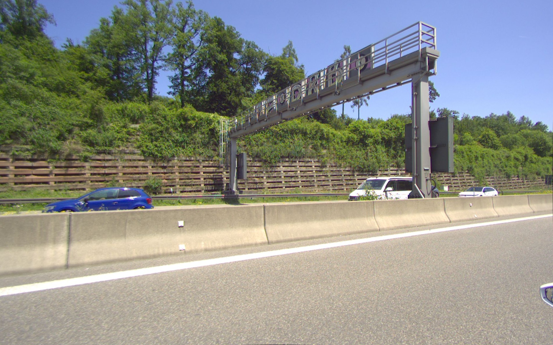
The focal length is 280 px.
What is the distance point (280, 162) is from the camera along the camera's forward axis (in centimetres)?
3380

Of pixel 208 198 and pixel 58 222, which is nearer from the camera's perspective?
pixel 58 222

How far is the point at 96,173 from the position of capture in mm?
24178

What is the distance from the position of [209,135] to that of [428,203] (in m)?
24.8

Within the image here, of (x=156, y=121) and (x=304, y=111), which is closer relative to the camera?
(x=304, y=111)

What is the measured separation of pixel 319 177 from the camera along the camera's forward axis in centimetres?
3694

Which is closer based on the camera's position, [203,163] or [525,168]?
[203,163]

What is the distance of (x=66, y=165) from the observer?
23526mm

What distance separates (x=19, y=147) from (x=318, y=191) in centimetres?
2635

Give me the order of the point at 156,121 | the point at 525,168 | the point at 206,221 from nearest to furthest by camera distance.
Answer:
1. the point at 206,221
2. the point at 156,121
3. the point at 525,168

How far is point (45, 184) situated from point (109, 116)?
293 inches

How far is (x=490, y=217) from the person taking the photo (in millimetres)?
10621

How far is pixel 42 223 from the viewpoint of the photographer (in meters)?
4.33

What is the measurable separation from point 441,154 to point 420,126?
1269 mm

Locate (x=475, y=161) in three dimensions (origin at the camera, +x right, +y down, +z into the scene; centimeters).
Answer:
(4008, -250, 5775)

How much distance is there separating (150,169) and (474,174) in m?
59.0

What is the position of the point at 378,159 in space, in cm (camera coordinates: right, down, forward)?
(1487, -209, 4238)

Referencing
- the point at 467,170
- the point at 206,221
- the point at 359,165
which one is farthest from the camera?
the point at 467,170

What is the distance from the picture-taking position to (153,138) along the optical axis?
27.3 meters

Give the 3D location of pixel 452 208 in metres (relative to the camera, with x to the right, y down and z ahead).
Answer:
(6.20, 1.18, 10.14)

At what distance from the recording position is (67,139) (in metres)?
23.8

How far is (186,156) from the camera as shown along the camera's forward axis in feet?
92.7

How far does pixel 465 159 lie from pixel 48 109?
64583 mm
